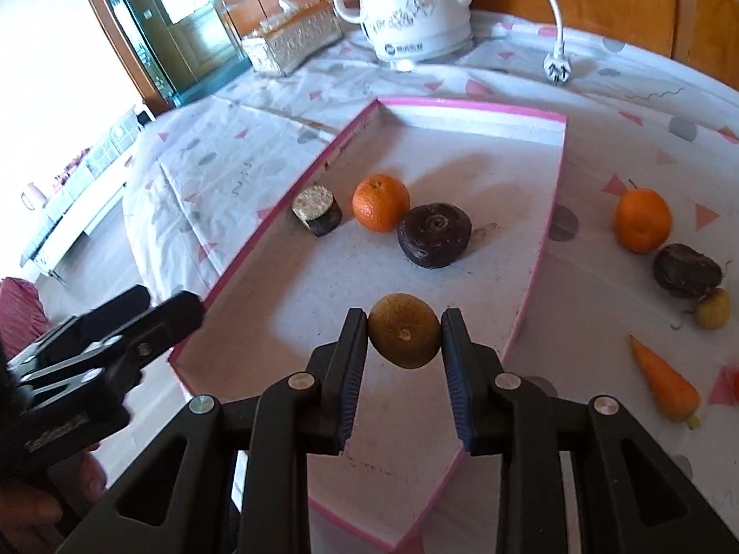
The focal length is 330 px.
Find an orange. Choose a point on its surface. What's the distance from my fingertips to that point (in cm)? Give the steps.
Where the fingertips would meet: at (405, 321), depth: about 12.9 cm
Orange: at (381, 202), depth: about 21.4 cm
Forward = object depth - fingertip depth = 21.4 - 12.9 = 8.5 cm
Right of the fingertips: about -1.5 cm
Down from the fingertips: about -5.4 cm
Straight-line distance = sqrt(forward^2 + right^2 + down^2) = sqrt(8.5^2 + (-1.5)^2 + (-5.4)^2) = 10.2 cm
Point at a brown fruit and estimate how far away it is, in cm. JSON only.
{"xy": [403, 336], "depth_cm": 10.6}
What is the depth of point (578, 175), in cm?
23.1
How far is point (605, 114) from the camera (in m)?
0.255
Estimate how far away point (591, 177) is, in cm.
22.7
